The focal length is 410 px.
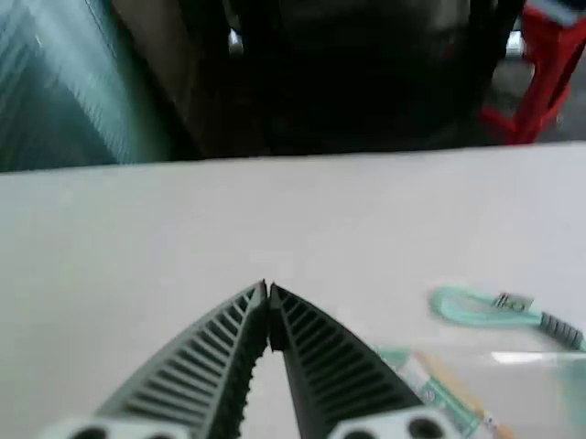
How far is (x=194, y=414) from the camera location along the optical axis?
8.2 cm

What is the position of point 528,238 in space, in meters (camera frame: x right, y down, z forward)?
(0.238, 0.017, 0.421)

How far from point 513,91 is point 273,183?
134.4 cm

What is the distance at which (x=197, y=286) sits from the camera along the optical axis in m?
0.423

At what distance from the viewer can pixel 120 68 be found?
980 mm

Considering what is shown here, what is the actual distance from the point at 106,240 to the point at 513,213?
0.441m

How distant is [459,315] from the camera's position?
386mm

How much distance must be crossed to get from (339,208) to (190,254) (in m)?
0.169

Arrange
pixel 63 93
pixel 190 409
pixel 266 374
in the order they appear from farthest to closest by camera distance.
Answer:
pixel 63 93 → pixel 266 374 → pixel 190 409

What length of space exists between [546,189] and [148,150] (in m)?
0.958

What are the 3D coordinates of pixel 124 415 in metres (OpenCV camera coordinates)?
(-0.033, 0.038, 0.081)

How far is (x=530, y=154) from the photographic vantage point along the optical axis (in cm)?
47.3

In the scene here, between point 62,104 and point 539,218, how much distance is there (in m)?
0.824

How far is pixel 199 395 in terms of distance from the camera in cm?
8.7

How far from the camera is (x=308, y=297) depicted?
40.6cm

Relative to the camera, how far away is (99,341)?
1.321 feet

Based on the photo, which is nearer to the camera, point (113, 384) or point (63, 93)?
point (113, 384)

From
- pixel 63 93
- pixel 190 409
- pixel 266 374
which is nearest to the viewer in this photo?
pixel 190 409

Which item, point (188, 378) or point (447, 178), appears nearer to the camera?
point (188, 378)

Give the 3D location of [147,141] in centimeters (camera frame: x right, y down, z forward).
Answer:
(-39.2, -21.4, 111.3)

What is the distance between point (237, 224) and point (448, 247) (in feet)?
0.733

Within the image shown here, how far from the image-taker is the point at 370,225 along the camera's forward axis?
0.442 m

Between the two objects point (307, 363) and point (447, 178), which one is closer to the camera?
point (307, 363)
